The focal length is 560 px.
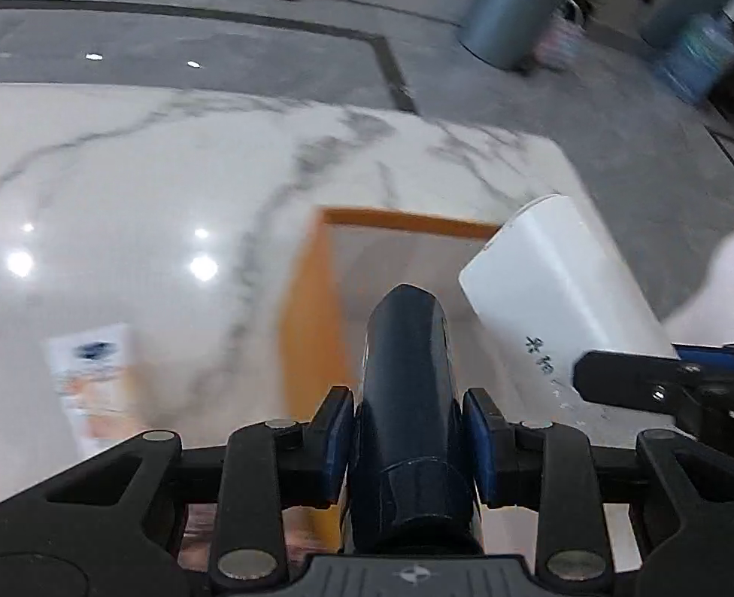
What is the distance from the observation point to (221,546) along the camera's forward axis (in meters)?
0.067

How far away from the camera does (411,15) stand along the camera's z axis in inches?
64.90

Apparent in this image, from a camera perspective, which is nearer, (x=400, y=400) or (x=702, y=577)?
(x=702, y=577)

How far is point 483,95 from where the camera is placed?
1491 mm

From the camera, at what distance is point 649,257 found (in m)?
1.314

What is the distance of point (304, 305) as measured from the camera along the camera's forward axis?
31.4 centimetres

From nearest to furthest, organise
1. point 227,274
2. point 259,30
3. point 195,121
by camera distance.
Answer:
point 227,274
point 195,121
point 259,30

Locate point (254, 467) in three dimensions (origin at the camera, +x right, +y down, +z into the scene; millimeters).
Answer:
(-19, 28, 89)

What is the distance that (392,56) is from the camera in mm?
1455

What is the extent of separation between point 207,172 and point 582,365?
360 millimetres

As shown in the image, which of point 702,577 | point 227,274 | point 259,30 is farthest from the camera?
point 259,30

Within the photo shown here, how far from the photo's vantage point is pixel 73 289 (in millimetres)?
348

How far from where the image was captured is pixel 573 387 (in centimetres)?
18.7

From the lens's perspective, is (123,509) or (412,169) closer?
(123,509)

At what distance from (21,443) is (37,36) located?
1194 mm

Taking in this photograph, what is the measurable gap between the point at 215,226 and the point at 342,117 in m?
0.201

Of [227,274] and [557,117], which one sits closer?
[227,274]

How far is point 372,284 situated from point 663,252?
1.265 metres

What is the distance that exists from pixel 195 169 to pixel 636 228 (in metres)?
1.269

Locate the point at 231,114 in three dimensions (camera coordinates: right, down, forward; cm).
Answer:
(-12.9, -16.9, 49.5)

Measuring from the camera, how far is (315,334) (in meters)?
0.294

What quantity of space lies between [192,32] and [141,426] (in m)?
1.224

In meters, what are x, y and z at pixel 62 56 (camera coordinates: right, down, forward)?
(-0.697, -0.525, 1.046)
